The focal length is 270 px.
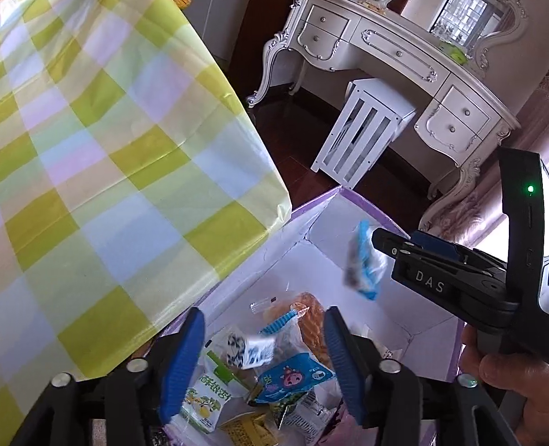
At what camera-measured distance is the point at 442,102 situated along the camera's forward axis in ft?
2.911

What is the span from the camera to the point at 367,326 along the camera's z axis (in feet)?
1.075

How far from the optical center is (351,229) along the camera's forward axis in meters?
0.346

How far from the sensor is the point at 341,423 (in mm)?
235

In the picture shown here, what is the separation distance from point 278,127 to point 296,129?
0.112 m

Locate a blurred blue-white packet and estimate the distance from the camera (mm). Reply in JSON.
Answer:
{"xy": [253, 348], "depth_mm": 241}

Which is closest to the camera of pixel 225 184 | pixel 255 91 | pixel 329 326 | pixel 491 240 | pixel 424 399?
pixel 424 399

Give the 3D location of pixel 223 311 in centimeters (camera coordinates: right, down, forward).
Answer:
(-5.8, 9.9, 29.1)

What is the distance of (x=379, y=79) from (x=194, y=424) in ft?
4.445

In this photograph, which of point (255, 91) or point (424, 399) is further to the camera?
point (255, 91)

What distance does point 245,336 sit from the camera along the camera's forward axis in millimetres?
262

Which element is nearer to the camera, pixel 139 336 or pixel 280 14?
pixel 139 336

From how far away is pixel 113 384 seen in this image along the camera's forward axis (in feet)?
0.186

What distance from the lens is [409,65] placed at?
35.48 inches

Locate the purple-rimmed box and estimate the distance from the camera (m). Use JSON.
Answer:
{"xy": [318, 265], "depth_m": 0.378}

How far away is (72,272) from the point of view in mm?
139

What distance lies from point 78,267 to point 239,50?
1.631 m

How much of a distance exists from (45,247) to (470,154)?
1309 millimetres

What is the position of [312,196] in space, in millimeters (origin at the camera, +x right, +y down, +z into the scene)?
(164, -114, 1163)
